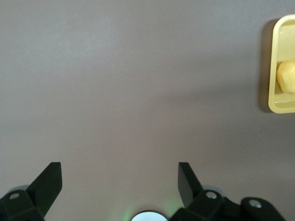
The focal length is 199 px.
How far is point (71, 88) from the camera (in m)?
0.614
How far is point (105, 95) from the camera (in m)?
0.610
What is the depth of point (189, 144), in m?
0.623
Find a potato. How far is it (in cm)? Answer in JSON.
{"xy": [287, 76], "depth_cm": 52.0}
